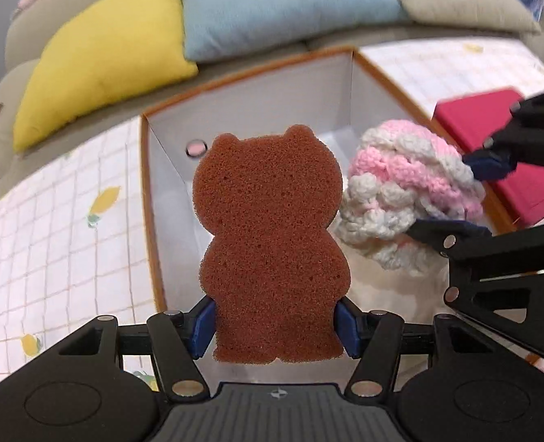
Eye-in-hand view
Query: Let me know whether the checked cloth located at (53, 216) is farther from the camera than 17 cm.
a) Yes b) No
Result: a
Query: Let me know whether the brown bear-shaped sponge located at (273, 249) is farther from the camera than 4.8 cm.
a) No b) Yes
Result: b
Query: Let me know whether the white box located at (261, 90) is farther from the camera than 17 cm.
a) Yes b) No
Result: a
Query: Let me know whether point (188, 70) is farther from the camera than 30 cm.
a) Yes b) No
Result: a
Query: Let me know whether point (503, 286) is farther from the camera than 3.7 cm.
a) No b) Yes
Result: b
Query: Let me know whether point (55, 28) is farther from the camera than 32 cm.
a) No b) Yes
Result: b
